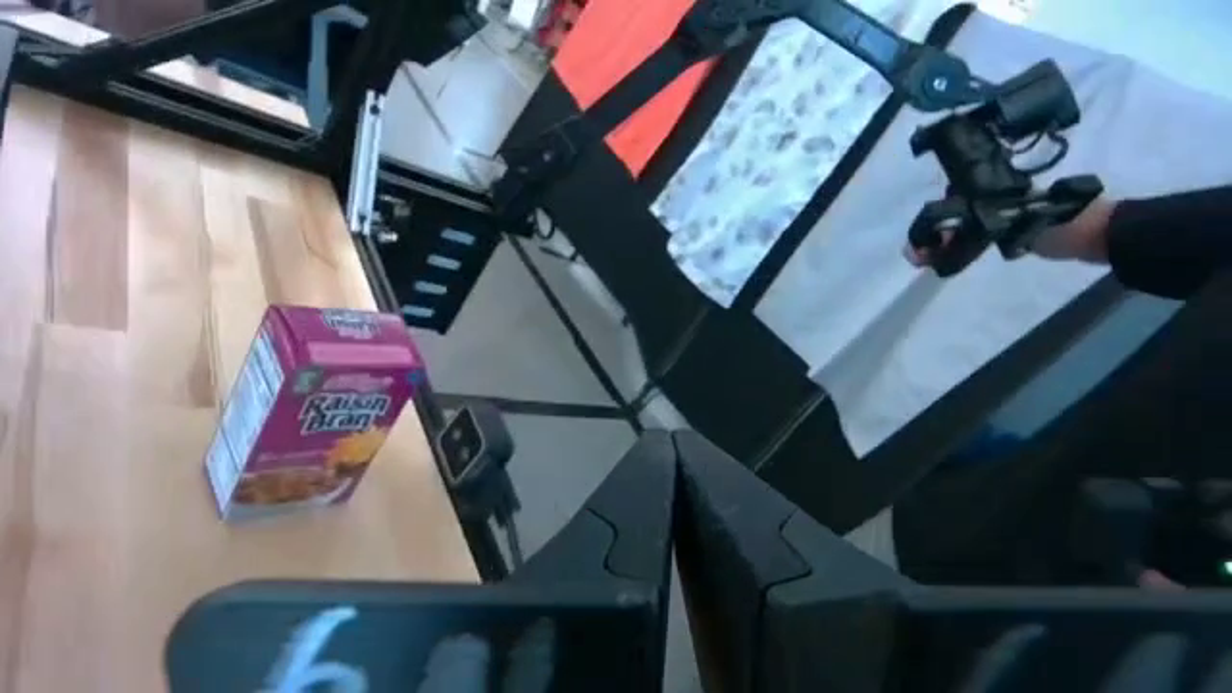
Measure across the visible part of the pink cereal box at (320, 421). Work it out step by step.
Actual size: about 8.0 cm
Opposite edges: (236, 383), (378, 447)
Apparent size = sqrt((378 - 236)^2 + (447 - 383)^2) = 156 px
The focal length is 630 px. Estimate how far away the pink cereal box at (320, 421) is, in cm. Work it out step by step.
Depth = focal length * actual size / apparent size = 630 * 8.0 / 156 = 32.3 cm
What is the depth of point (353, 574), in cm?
35.8
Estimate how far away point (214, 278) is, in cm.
47.9
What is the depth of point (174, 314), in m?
0.427
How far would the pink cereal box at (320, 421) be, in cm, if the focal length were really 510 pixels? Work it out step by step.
Depth = focal length * actual size / apparent size = 510 * 8.0 / 156 = 26.2 cm
